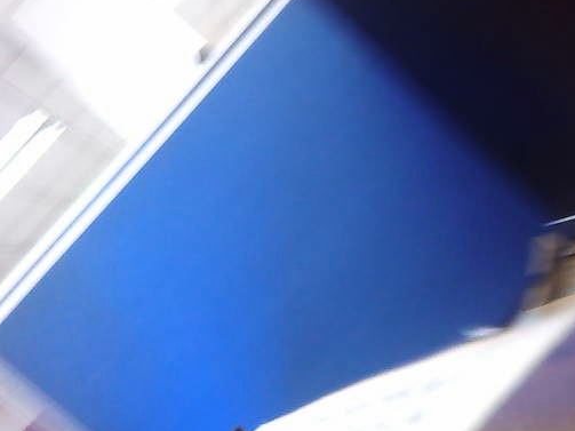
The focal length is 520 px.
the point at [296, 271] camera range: 22.3 inches
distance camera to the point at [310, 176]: 22.6 inches
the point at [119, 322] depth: 21.4 inches
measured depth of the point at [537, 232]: 23.7 inches
